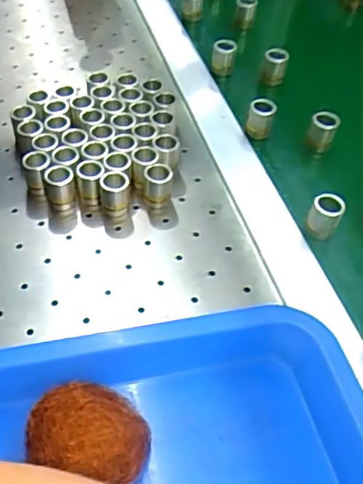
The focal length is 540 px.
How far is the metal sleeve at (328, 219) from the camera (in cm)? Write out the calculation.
Edge pixels: (335, 194), (313, 237)
Actual size: about 3.8 cm
Size in pixels = sqrt((335 - 313)^2 + (237 - 194)^2) = 48 px
Distance from the camera = focal length * actual size / size in pixels = 540 * 3.8 / 48 = 42.8 cm
